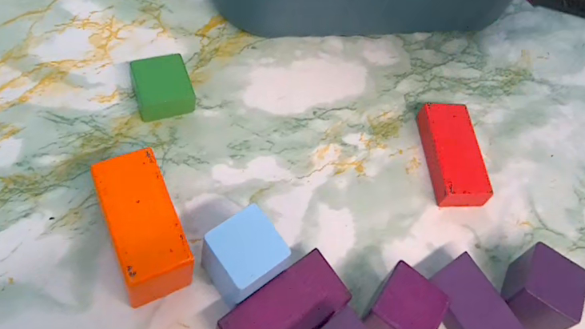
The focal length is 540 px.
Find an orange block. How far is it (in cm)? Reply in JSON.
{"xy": [143, 223], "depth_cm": 23.9}
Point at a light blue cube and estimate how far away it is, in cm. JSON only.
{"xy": [244, 250], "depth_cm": 24.3}
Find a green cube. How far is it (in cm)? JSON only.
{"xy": [162, 86], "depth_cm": 30.1}
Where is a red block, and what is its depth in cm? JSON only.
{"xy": [451, 153], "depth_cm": 31.9}
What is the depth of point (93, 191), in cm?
27.3
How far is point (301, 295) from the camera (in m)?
0.254
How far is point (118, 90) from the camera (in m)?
0.309
